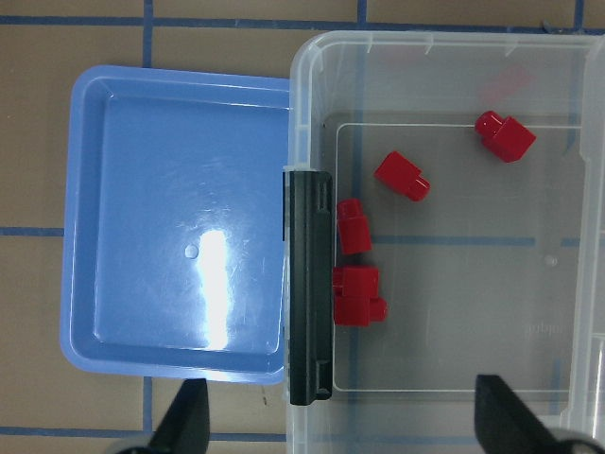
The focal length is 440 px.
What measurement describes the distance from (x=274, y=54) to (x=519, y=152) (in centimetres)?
28.8

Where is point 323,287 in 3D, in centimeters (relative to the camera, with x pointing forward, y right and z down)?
(33.3, 1.4, 4.4)

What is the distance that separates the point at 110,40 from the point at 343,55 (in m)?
0.300

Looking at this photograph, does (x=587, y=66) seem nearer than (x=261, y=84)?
Yes

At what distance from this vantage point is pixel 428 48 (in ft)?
1.071

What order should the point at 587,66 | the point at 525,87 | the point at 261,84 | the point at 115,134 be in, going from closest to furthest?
the point at 587,66
the point at 525,87
the point at 261,84
the point at 115,134

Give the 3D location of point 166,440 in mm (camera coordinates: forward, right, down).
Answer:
(111, -35, 54)

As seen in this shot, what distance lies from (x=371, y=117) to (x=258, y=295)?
9.40 inches

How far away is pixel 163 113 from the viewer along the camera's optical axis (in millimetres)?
494

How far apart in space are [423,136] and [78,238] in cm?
39.6

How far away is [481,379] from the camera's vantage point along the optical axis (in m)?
0.141

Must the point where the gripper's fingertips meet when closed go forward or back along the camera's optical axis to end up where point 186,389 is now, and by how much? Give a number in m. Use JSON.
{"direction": "back", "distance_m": 0.023}

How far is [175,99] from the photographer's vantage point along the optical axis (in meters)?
0.491

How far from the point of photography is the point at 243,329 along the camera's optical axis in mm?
508

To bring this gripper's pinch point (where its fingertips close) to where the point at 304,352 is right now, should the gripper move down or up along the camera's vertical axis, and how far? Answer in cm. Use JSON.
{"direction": "down", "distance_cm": 3.5}

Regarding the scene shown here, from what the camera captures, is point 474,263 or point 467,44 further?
point 474,263

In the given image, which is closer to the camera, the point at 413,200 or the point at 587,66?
the point at 587,66

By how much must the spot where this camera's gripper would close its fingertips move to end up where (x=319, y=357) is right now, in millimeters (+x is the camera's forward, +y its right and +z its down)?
(173, -2, 40)

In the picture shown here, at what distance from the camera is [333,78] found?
1.284 feet

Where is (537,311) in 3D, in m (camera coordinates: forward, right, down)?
(0.504, 0.268, 0.095)

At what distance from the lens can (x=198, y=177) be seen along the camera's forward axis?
0.498 metres

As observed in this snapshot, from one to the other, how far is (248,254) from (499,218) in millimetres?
289

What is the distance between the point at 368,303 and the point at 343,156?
6.48 inches

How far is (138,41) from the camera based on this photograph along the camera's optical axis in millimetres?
491

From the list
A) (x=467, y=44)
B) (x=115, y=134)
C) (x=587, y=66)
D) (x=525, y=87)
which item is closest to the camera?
(x=467, y=44)

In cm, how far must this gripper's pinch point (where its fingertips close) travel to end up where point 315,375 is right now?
18.1

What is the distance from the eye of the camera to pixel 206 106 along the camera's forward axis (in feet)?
1.617
